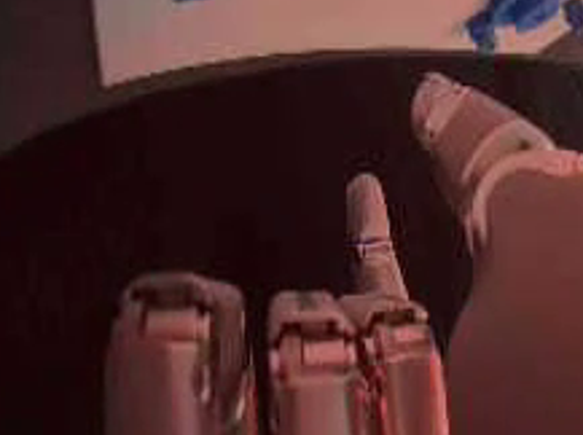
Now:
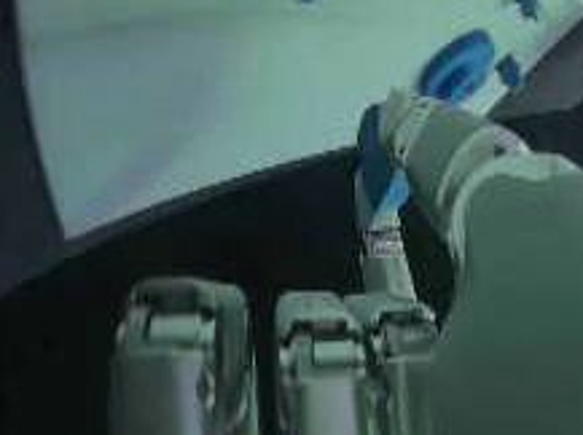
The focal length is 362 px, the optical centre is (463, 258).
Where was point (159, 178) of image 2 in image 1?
[213, 32]
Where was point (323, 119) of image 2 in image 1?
[389, 9]
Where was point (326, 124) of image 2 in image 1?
[390, 16]
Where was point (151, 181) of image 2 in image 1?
[204, 33]
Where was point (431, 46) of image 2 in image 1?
out of view
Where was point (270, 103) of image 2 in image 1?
out of view
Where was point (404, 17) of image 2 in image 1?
out of view
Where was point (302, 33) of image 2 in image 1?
out of view
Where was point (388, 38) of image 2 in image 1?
out of view
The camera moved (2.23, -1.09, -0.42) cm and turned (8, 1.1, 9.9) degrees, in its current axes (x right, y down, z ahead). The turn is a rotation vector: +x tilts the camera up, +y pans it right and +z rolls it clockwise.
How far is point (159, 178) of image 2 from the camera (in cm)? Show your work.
In image 1: (213, 32)
Lens distortion: too large to triangulate
Depth ≈ 13.7 cm
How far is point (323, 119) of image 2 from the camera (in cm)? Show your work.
In image 1: (389, 9)
Lens distortion: too large to triangulate
Depth ≈ 20.9 cm
